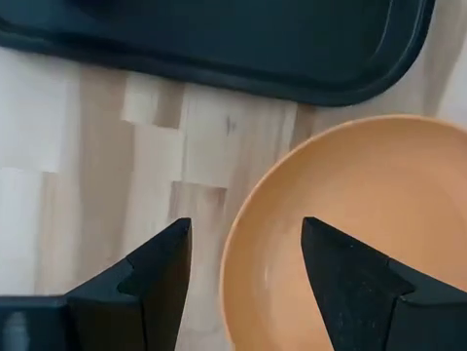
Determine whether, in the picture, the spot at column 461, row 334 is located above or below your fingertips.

below

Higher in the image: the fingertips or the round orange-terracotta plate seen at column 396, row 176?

the round orange-terracotta plate seen at column 396, row 176

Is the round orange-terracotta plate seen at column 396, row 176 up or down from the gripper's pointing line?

down

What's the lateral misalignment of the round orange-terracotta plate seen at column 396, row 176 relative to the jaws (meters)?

0.133 to the right

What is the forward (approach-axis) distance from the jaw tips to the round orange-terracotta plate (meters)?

0.147

